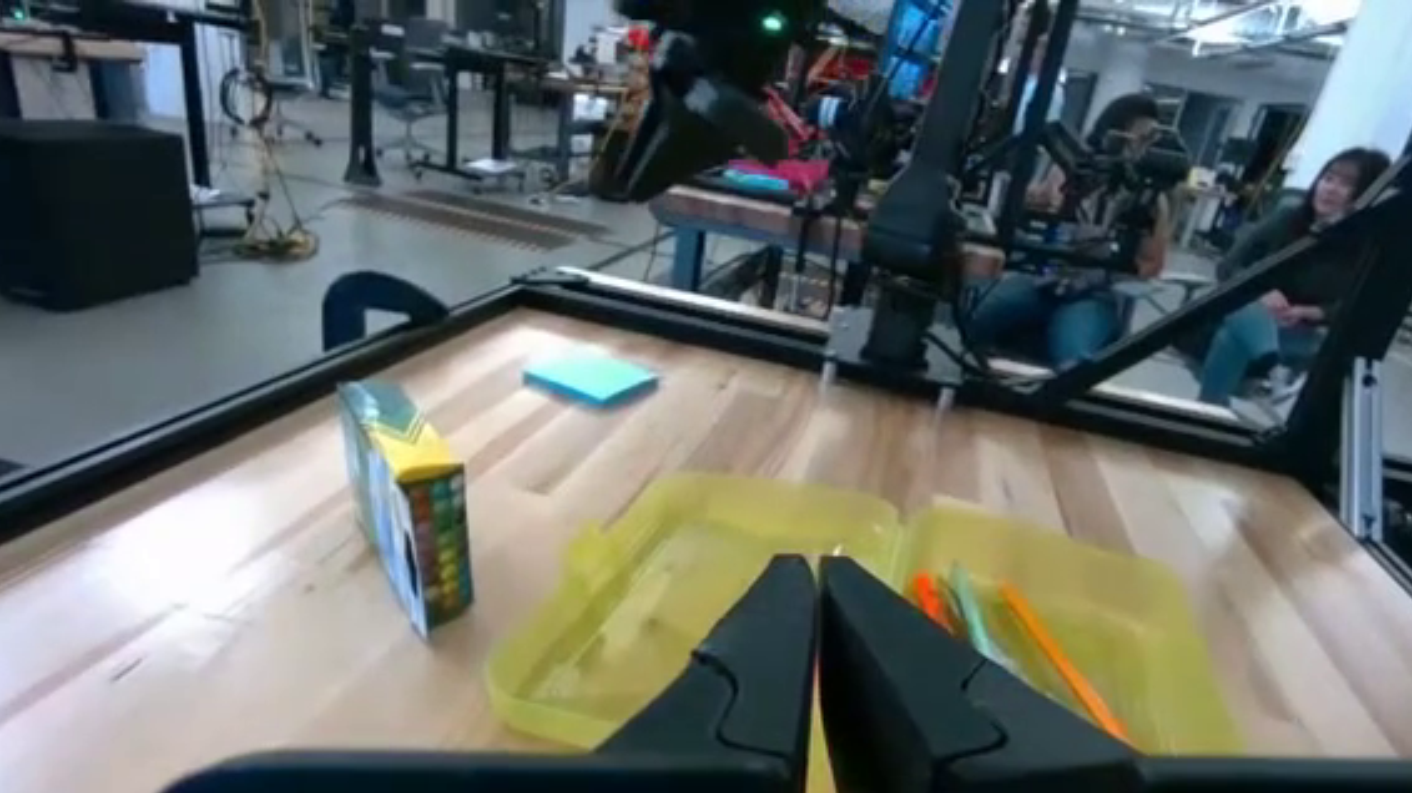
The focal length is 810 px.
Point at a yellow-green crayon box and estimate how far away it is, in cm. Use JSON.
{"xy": [407, 475], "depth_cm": 31.3}
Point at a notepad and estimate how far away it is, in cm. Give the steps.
Location: (589, 377)
Edge pixels: (536, 364), (645, 391)
Size in the image = √((645 − 536)² + (391 − 364)²) = 112 px
Actual size ≈ 8.8 cm
Distance from the camera = focal length × actual size / size in the image = 810 × 8.8 / 112 = 63.6 cm
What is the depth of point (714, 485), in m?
0.484
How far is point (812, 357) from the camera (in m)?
0.736
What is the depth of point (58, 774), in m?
0.258
